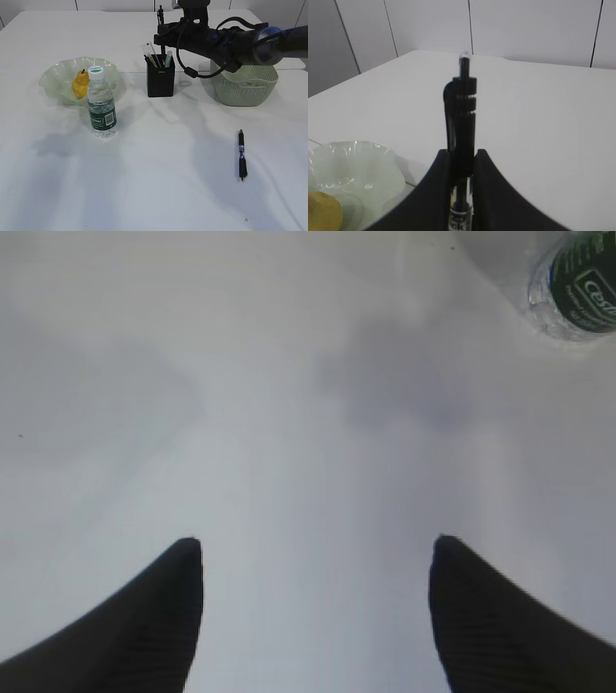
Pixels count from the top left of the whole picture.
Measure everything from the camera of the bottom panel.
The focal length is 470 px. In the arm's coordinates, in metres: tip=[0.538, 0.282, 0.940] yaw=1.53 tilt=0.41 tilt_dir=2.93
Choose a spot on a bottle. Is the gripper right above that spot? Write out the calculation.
Bottle: pixel (577, 284)
Where the gripper would land: (292, 508)
Gap right in the picture ≈ 0.145 m
Gap up in the picture ≈ 0.122 m
Picture right, in the arm's axes = (cos(yaw), sin(yaw)) = (cos(1.53), sin(1.53)) = (0.041, 0.999)
Picture up, in the arm's axes = (-sin(yaw), cos(yaw)) = (-0.999, 0.041)
Move = gap right × picture right + gap up × picture up = 0.145 × (0.041, 0.999) + 0.122 × (-0.999, 0.041) = (-0.116, 0.150) m
Goal = tip + move = (0.538, 0.282) + (-0.116, 0.150) = (0.422, 0.432) m
Distance to move = √((-0.116)² + 0.150²) = 0.190 m
Lined up (within 0.02 m)? 0.190 ≥ 0.02, so no
